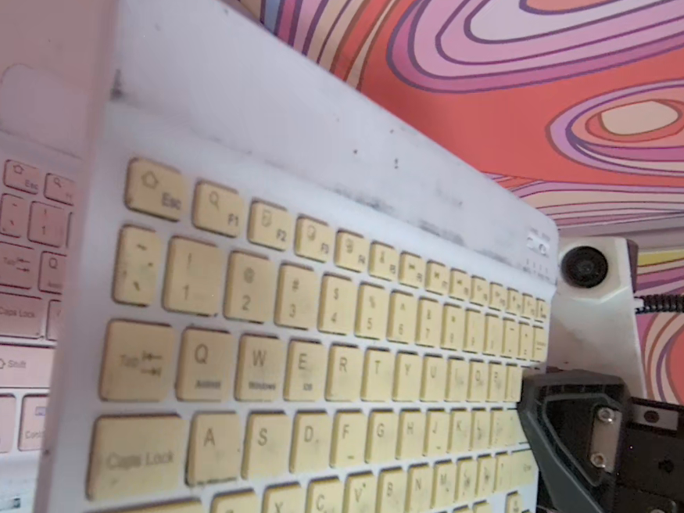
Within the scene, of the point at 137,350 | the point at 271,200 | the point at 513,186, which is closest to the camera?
the point at 137,350

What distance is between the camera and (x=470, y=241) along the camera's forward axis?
0.223 metres

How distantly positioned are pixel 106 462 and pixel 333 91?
0.343 ft

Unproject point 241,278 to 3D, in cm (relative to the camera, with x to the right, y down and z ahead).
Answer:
(-2.3, 0.5, 11.9)

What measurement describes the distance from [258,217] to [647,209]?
72.1 centimetres

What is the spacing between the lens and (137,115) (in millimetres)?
95

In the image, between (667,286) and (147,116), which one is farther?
(667,286)

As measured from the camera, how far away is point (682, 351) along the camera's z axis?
0.748 m

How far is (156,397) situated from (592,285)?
29.3 cm

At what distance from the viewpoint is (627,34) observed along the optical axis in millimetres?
449

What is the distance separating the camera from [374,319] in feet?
0.545

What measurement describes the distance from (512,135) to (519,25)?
15.6 centimetres

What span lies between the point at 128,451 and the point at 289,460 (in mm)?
51

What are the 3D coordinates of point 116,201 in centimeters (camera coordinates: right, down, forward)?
(-4.2, -1.0, 9.1)

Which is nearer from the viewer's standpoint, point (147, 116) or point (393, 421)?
point (147, 116)

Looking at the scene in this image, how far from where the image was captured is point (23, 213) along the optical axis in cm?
16.8

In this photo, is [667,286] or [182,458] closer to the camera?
[182,458]

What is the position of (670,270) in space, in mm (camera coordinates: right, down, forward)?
(376, 19, 774)

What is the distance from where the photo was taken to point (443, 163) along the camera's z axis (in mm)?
202

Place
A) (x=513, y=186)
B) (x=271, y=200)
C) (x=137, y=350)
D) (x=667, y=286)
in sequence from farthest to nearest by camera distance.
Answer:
1. (x=667, y=286)
2. (x=513, y=186)
3. (x=271, y=200)
4. (x=137, y=350)

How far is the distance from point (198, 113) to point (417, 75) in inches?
15.37

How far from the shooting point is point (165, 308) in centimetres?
10.0

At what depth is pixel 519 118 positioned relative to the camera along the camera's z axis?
0.546 meters
